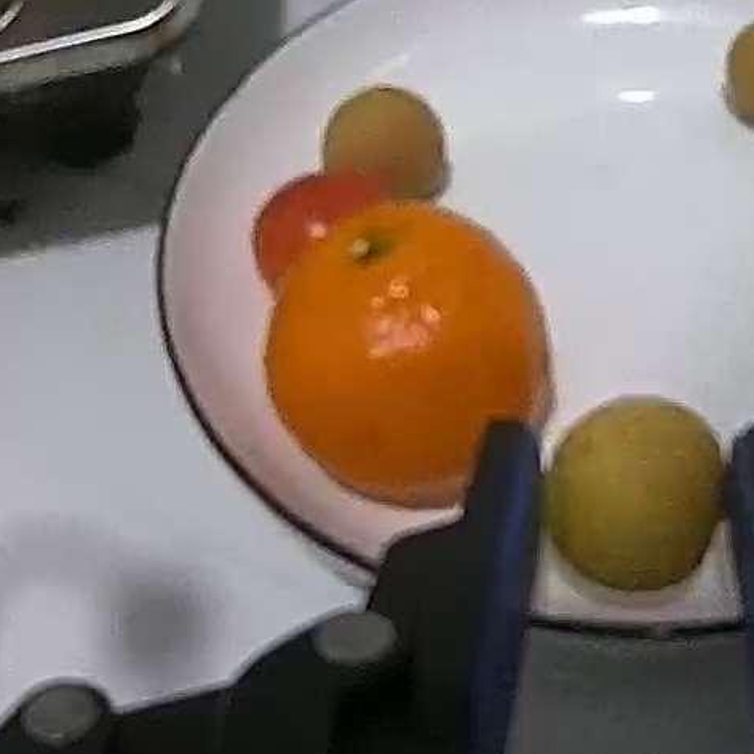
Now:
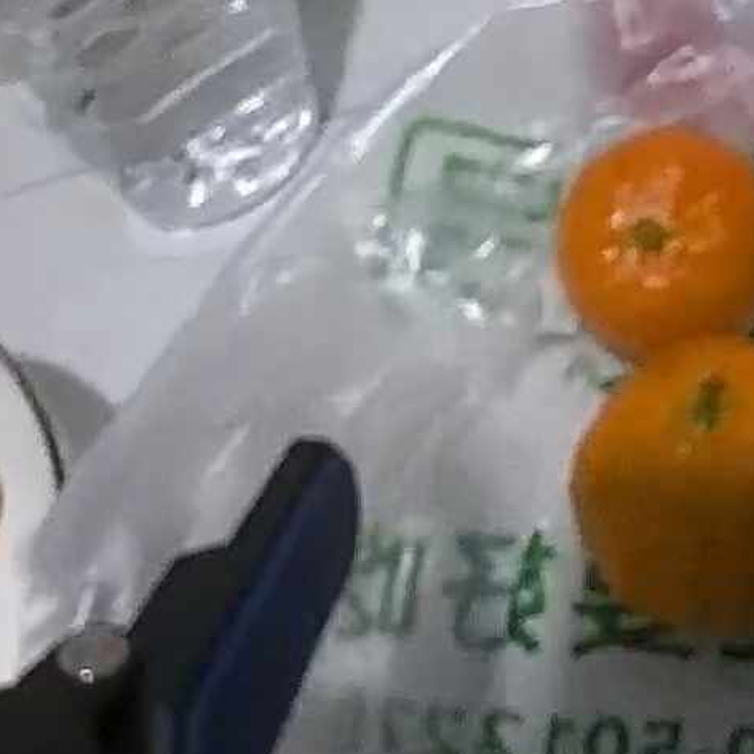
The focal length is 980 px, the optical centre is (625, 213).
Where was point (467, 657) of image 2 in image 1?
out of view
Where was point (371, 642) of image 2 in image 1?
out of view
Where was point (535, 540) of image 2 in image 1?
out of view
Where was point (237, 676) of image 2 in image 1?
on the gripper
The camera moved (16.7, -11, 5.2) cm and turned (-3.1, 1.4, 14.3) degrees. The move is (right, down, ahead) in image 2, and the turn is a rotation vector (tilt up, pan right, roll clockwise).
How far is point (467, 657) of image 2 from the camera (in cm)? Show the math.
In image 1: out of view, so can't triangulate
Estimated depth ≈ 14.8 cm
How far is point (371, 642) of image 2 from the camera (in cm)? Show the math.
In image 1: out of view, so can't triangulate
Estimated depth ≈ 15.2 cm
